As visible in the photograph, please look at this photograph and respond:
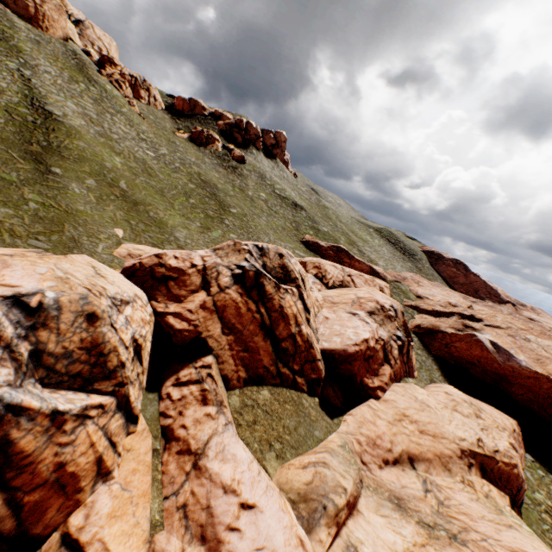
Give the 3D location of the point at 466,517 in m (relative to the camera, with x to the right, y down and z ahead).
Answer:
(11.37, 14.46, 16.50)

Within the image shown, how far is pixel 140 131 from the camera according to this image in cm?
4400

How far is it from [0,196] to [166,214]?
13.5 m

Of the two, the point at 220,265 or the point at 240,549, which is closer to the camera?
the point at 240,549

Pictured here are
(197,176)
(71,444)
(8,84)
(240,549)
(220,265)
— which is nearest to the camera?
(71,444)

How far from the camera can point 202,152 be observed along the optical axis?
54312 millimetres

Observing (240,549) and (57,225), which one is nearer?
(240,549)

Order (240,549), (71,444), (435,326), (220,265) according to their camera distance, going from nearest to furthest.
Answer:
1. (71,444)
2. (240,549)
3. (220,265)
4. (435,326)

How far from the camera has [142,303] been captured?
16.8 m

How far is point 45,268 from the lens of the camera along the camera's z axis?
12.6m

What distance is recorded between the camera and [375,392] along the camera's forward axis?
24.1 metres

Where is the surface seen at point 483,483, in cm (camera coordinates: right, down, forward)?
(1548, 1548, 2059)

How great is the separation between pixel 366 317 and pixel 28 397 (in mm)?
25871

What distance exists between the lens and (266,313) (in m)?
21.0

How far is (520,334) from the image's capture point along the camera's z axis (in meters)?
44.0

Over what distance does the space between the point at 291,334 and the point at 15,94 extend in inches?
1521

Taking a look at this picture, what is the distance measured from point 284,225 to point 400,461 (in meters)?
37.9

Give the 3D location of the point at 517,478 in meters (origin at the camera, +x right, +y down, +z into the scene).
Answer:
(18.93, 15.88, 21.67)

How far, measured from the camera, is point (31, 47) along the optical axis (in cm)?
3788

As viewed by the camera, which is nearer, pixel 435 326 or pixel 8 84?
pixel 8 84

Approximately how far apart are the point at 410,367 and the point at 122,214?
33467 millimetres

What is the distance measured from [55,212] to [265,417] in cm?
2244

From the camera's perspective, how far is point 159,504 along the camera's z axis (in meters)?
12.4
